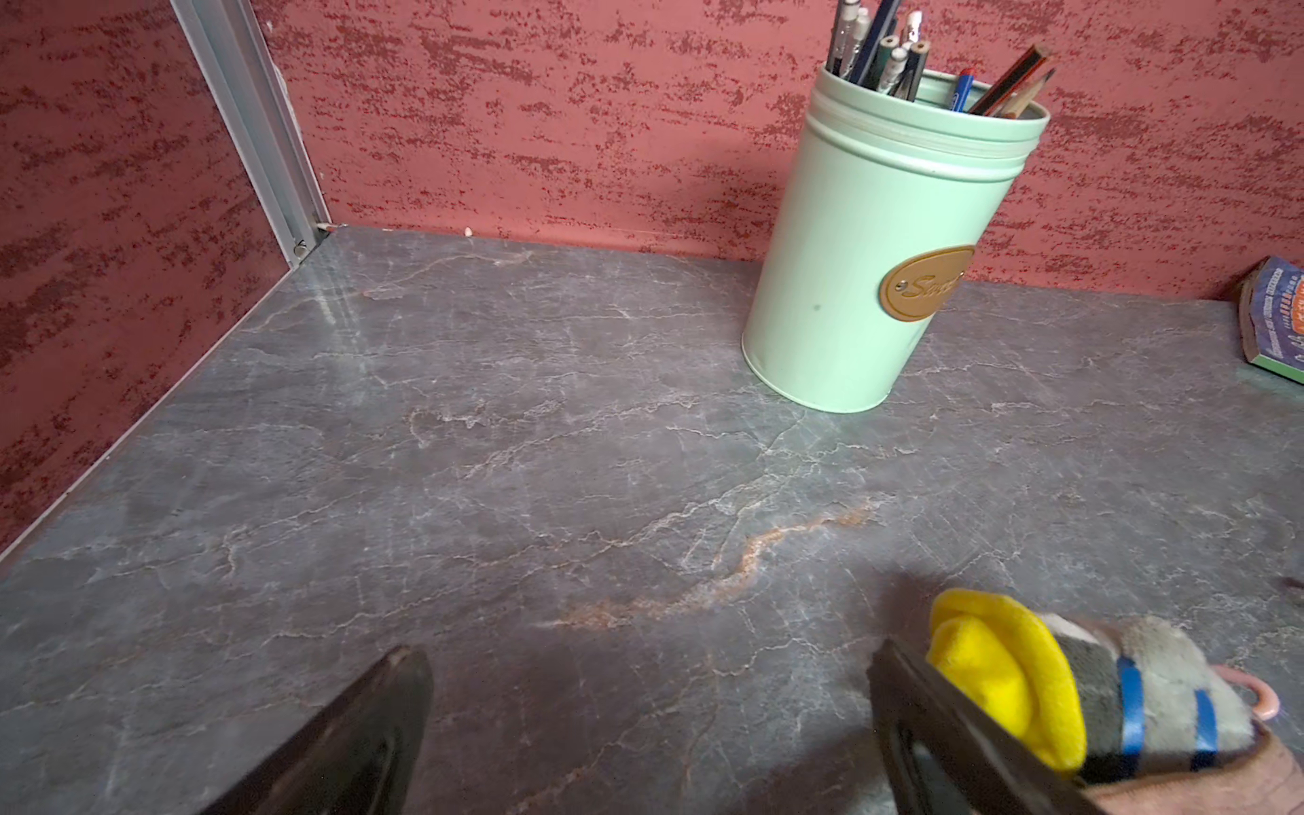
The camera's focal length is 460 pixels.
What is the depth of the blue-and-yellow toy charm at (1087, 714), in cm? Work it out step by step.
True size ≈ 4.7 cm
Edge pixels: (1078, 775), (1101, 623)
Size in pixels = √((1101 - 1078)² + (775 - 623)²) = 154 px
Depth = focal length × true size / size in pixels = 460 × 4.7 / 154 = 14.0 cm
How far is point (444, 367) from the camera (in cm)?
28.1
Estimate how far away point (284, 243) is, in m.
0.397
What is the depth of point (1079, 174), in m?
0.401
